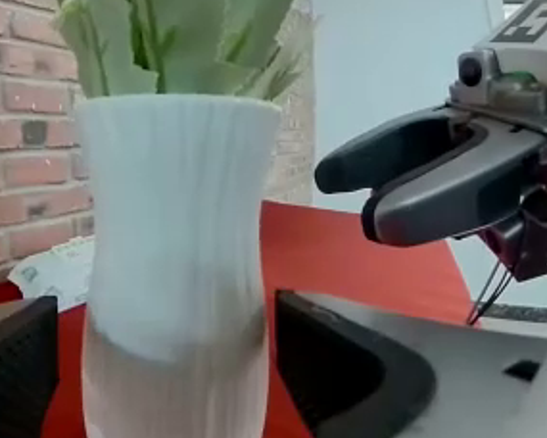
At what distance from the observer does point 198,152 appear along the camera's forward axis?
0.09 m

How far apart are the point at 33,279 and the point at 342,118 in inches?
70.67

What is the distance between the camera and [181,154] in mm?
83

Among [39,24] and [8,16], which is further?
[39,24]

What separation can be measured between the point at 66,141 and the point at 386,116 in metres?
1.72

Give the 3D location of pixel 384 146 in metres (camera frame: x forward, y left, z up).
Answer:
(0.200, -0.077, 0.046)

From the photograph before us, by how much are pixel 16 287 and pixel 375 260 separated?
0.63 m

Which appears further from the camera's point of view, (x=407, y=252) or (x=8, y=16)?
(x=407, y=252)

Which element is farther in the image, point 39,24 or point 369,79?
point 369,79

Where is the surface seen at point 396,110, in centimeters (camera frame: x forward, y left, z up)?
(167.2, -74.1, 59.2)

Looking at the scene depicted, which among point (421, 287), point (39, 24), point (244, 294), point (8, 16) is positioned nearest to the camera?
point (244, 294)

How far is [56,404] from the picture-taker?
0.20 meters

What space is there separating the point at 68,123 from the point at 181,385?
1.495 ft

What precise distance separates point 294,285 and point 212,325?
1.272 ft

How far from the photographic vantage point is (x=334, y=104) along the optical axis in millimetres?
1762

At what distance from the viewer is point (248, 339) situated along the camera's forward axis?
0.368 ft

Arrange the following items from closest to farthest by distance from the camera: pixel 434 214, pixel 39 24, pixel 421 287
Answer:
1. pixel 434 214
2. pixel 39 24
3. pixel 421 287

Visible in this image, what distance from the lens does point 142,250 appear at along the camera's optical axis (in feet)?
0.30

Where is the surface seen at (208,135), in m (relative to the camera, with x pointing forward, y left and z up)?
(0.084, 0.019, 0.025)

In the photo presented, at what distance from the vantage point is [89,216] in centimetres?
45.5

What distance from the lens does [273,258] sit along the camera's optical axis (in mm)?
578

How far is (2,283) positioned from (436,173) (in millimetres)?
518

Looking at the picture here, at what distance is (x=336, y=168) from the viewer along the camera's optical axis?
0.665ft
